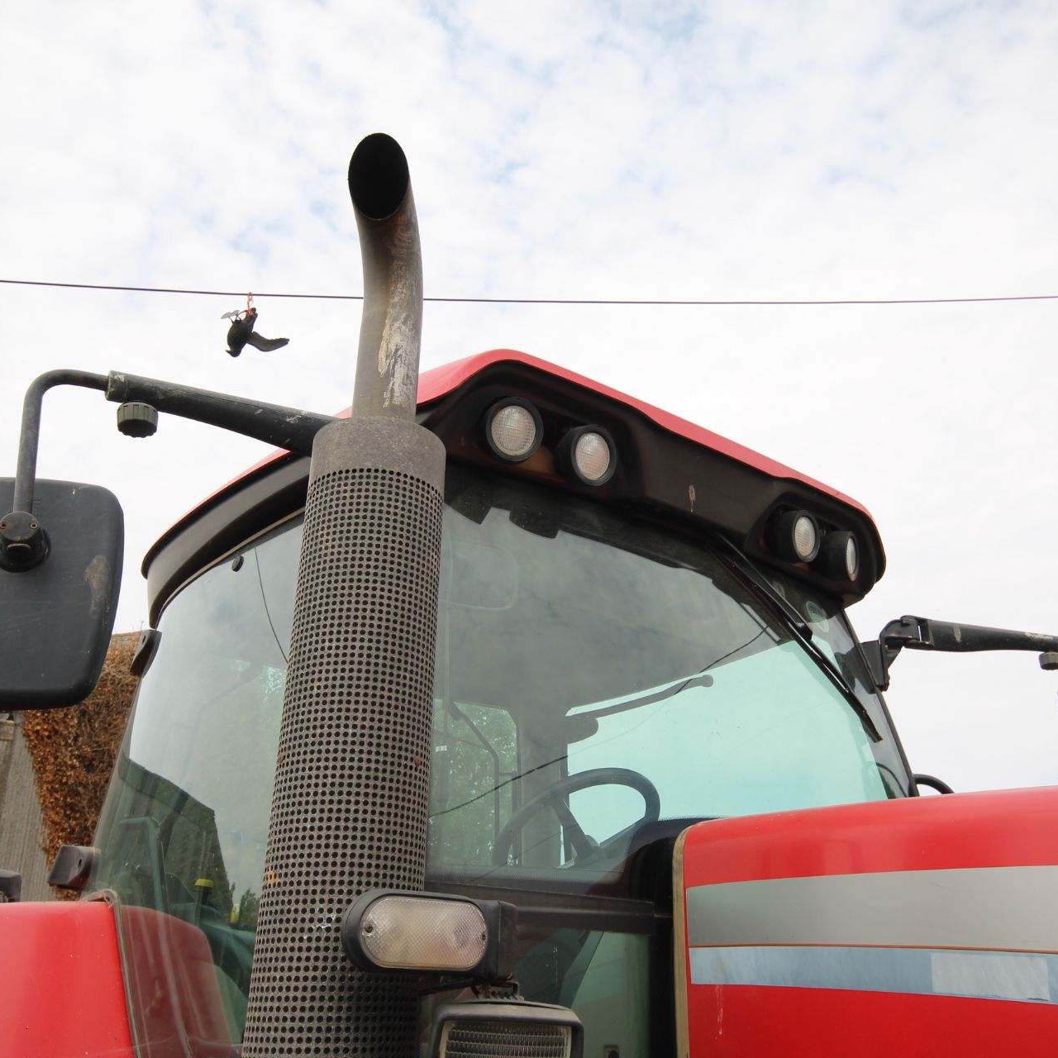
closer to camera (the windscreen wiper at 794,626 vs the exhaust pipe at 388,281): The exhaust pipe
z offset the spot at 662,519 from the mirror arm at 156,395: 39 centimeters
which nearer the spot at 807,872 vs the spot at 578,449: The spot at 807,872
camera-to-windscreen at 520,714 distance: 239 centimeters
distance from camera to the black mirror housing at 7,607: 216 centimeters
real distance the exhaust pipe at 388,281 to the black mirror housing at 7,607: 78 centimeters
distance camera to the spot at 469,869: 224 centimeters
